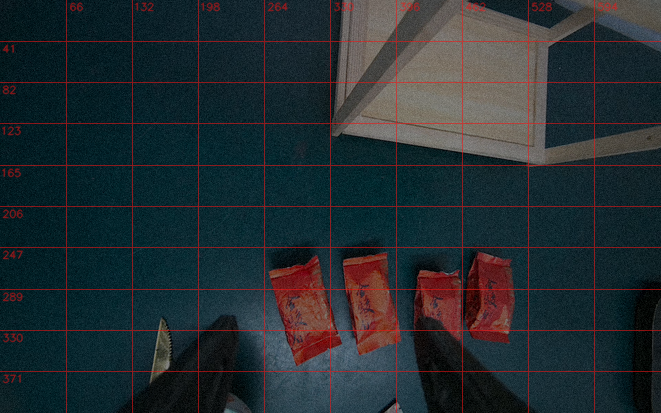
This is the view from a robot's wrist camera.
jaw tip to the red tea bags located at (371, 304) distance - 7 inches
